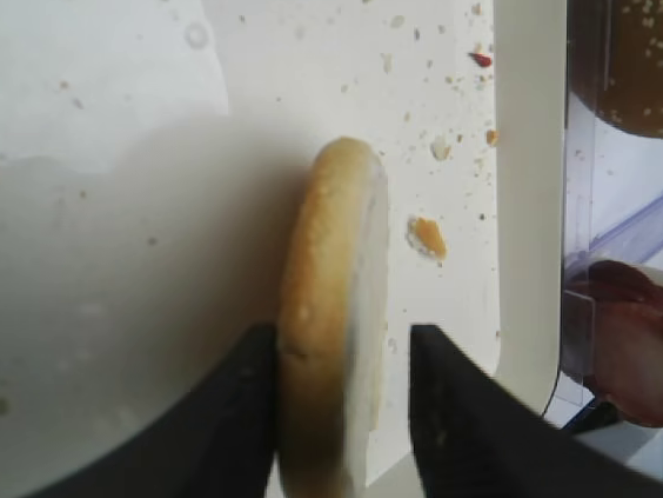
Of the point at [346, 55] and the point at [481, 320], the one farther from the camera is the point at [481, 320].
The image puts the point at [141, 118] at a depth of 13.5 centimeters.
When the point at [333, 228] and the point at [301, 168] are compared by distance to the camera, the closer is the point at [333, 228].
Relative to the camera, the point at [249, 125] sits at a depth of 15.3 centimeters.
The image puts the point at [265, 154] at a depth of 15.8 centimeters.
